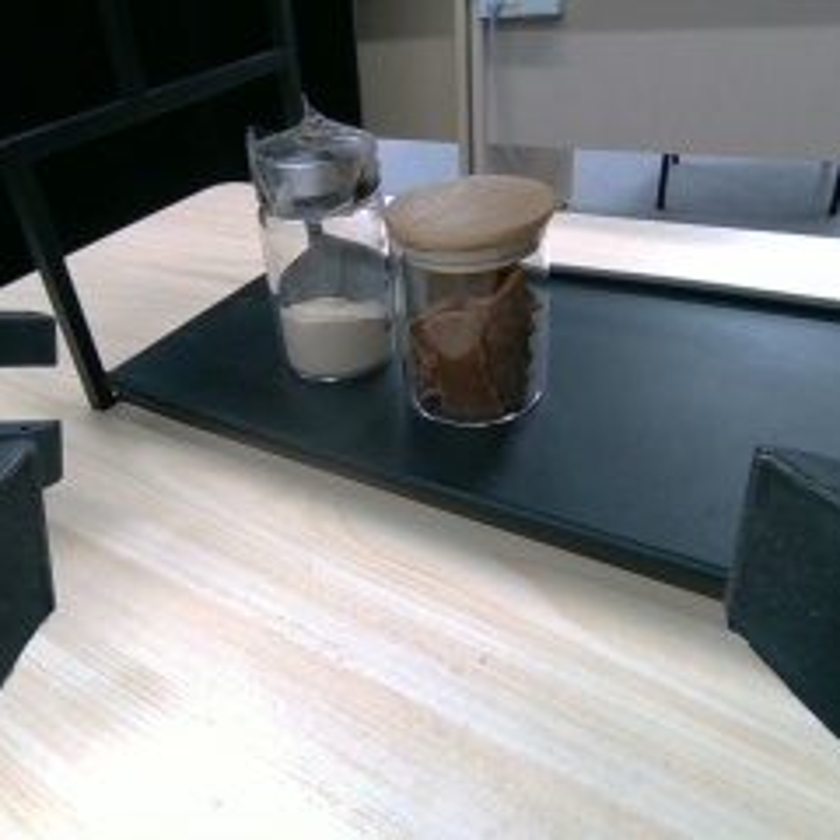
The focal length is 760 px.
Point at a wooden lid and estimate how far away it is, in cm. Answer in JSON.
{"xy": [477, 211], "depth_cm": 29.4}
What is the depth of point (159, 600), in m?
0.282
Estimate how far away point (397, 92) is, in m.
1.791
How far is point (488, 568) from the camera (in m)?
0.273
